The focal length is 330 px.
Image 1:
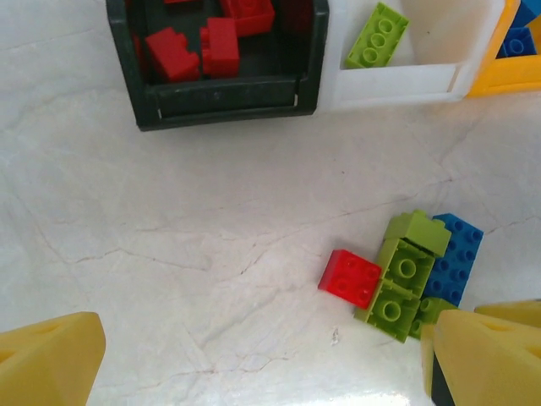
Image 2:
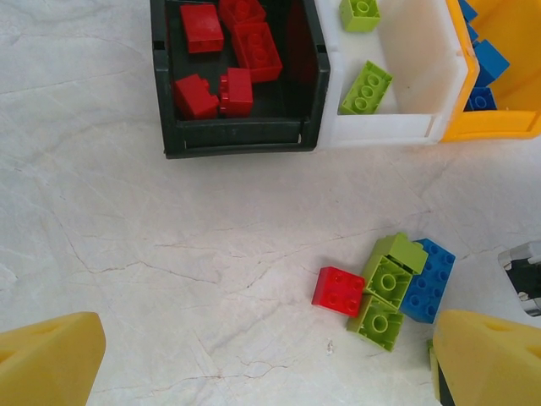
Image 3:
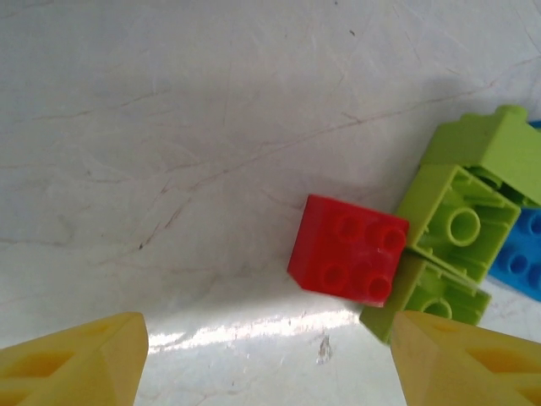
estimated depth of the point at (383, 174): 130 mm
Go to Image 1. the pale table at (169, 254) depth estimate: 229 mm
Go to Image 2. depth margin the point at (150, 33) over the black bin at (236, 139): 46 mm
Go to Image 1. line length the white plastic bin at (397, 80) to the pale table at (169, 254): 201 mm
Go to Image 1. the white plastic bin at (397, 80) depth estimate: 234 mm
